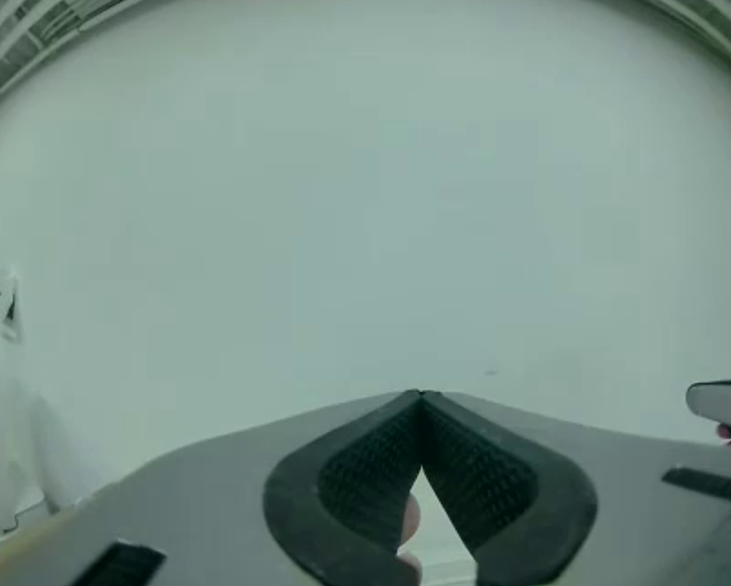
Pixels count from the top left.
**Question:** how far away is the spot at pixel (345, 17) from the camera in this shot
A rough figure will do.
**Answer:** About 613 millimetres.

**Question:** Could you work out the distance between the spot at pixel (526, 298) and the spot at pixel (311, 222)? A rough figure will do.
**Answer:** About 475 millimetres.

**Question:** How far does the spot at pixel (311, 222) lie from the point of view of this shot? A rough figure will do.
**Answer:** About 559 millimetres.

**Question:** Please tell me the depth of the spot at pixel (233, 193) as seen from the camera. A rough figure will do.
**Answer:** About 586 millimetres.

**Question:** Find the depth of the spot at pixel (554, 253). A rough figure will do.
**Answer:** About 499 millimetres.

